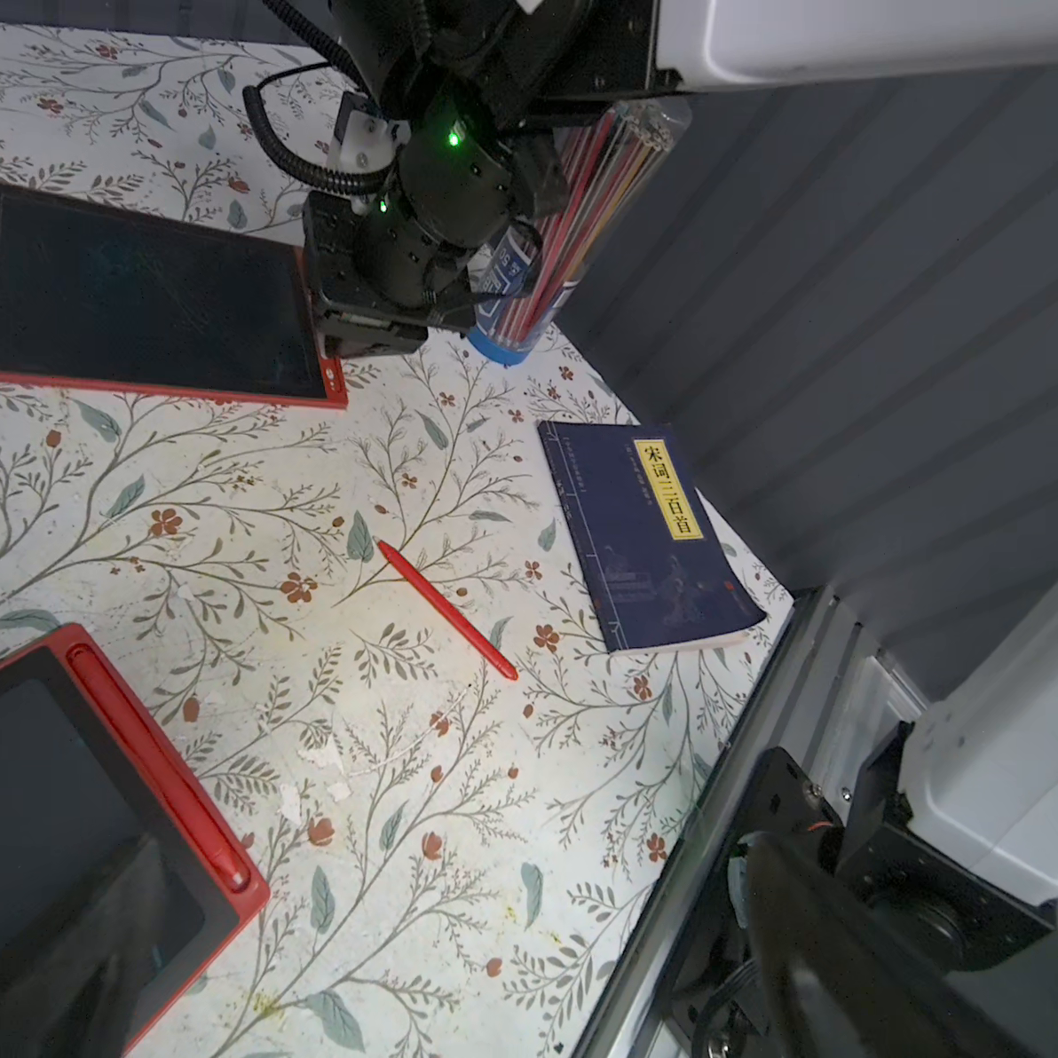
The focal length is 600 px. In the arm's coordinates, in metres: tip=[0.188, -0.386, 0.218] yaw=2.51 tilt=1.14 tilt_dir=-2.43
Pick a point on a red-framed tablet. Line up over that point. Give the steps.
Red-framed tablet: at (79, 294)
Where the gripper would land: (234, 935)
Offset right in the image ≈ -0.149 m
Offset up in the image ≈ 0.294 m
Image right, in the arm's axes = (cos(yaw), sin(yaw)) = (cos(2.51), sin(2.51)) = (-0.807, 0.590)
Image up, in the arm's axes = (-sin(yaw), cos(yaw)) = (-0.590, -0.807)
Move = offset right × image right + offset up × image up = -0.149 × (-0.807, 0.590) + 0.294 × (-0.590, -0.807) = (-0.053, -0.325) m
Target = tip + move = (0.188, -0.386) + (-0.053, -0.325) = (0.135, -0.711) m
Length of the move = √((-0.053)² + (-0.325)²) = 0.329 m
Lined up before the move (within 0.02 m)? 0.329 ≥ 0.02, so no
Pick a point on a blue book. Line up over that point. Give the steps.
Blue book: at (671, 601)
Where the gripper would land: (234, 935)
Offset right in the image ≈ 0.267 m
Offset up in the image ≈ 0.195 m
Image right, in the arm's axes = (cos(yaw), sin(yaw)) = (cos(2.51), sin(2.51)) = (-0.807, 0.590)
Image up, in the arm's axes = (-sin(yaw), cos(yaw)) = (-0.590, -0.807)
Move = offset right × image right + offset up × image up = 0.267 × (-0.807, 0.590) + 0.195 × (-0.590, -0.807) = (-0.331, 0.000) m
Target = tip + move = (0.188, -0.386) + (-0.331, 0.000) = (-0.143, -0.386) m
Length of the move = √((-0.331)² + 0.000²) = 0.331 m
Lined up before the move (within 0.02 m)? 0.331 ≥ 0.02, so no
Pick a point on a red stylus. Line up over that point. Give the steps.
Red stylus: at (405, 567)
Where the gripper would land: (234, 935)
Offset right in the image ≈ 0.065 m
Offset up in the image ≈ 0.177 m
Image right, in the arm's axes = (cos(yaw), sin(yaw)) = (cos(2.51), sin(2.51)) = (-0.807, 0.590)
Image up, in the arm's axes = (-sin(yaw), cos(yaw)) = (-0.590, -0.807)
Move = offset right × image right + offset up × image up = 0.065 × (-0.807, 0.590) + 0.177 × (-0.590, -0.807) = (-0.157, -0.104) m
Target = tip + move = (0.188, -0.386) + (-0.157, -0.104) = (0.031, -0.490) m
Length of the move = √((-0.157)² + (-0.104)²) = 0.188 m
Lined up before the move (within 0.02 m)? 0.188 ≥ 0.02, so no
